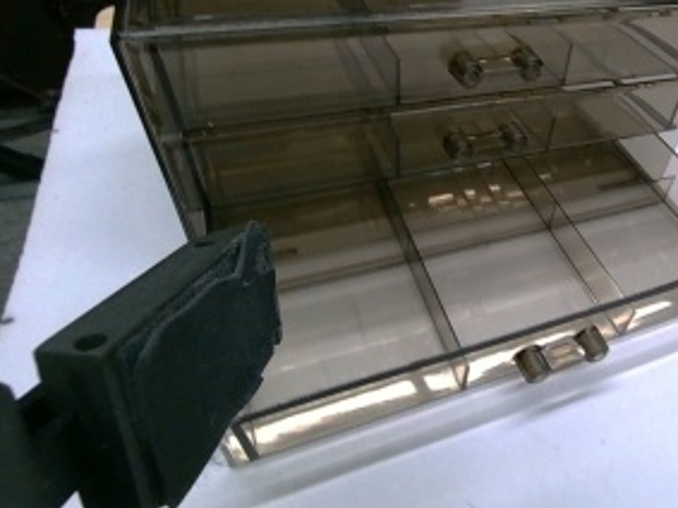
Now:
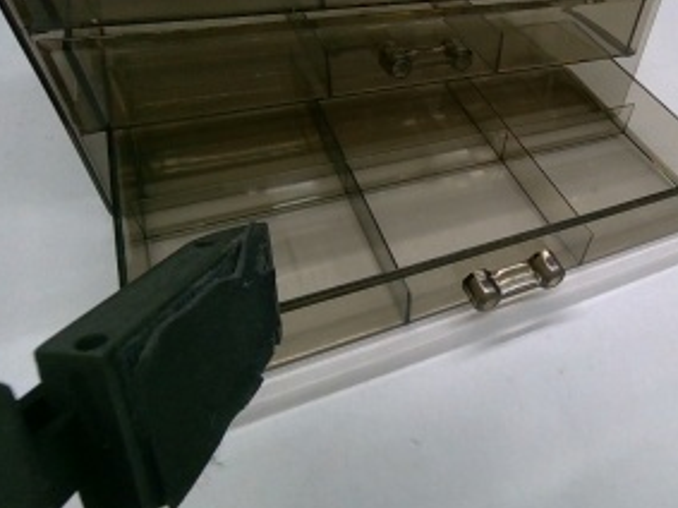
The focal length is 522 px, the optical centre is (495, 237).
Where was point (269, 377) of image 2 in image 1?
[341, 437]
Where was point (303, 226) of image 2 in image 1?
[368, 291]
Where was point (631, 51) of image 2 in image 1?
[673, 126]
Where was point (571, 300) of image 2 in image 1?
[613, 371]
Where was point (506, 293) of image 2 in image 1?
[555, 367]
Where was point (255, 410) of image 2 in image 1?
[328, 470]
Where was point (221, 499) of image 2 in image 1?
out of view
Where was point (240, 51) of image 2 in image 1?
[325, 141]
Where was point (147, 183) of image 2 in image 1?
hidden
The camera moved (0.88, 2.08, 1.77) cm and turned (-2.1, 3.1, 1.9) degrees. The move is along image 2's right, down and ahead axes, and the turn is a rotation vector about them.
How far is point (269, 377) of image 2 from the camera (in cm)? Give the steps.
Same point in image 1: (341, 437)
Lens distortion: small
Without the rotation = (341, 437) rotated by (2.1, -3.1, -1.9) degrees = (319, 424)
Parallax in x = 319 - 269 = 50 px
Pixels from centre = 319 - 495 = -176 px
Depth = (focal length * move right - pixels from centre * move ahead) / parallax = (522 * 0.88 - (-176) * 1.77) / 50 = (459.36 - (-311.52)) / 50 = 770.88 / 50 = 15.4 cm
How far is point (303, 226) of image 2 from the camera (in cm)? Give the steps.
Same point in image 1: (368, 291)
Lens distortion: small
Without the rotation = (368, 291) rotated by (2.1, -3.1, -1.9) degrees = (340, 277)
Parallax in y = 277 - 226 = 51 px
Pixels from centre = 277 - 237 = 40 px
Depth = (focal length * move down - pixels from centre * move ahead) / parallax = (522 * 2.08 - 40 * 1.77) / 51 = (1085.76 - 70.8) / 51 = 1014.96 / 51 = 19.9 cm
